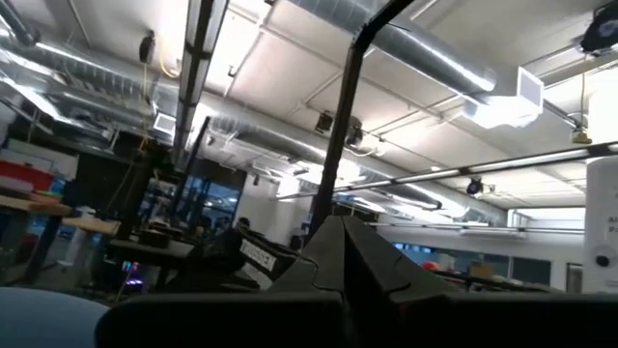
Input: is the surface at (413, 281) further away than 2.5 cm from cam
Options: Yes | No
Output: Yes
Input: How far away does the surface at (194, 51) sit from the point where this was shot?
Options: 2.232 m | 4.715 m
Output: 2.232 m
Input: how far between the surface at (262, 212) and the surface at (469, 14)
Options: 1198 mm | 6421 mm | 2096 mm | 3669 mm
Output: 3669 mm
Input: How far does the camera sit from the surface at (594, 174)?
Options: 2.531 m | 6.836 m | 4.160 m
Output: 2.531 m
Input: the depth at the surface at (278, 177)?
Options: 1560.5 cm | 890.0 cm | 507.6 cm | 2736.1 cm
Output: 507.6 cm
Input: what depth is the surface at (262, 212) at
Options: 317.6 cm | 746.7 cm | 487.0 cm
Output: 487.0 cm
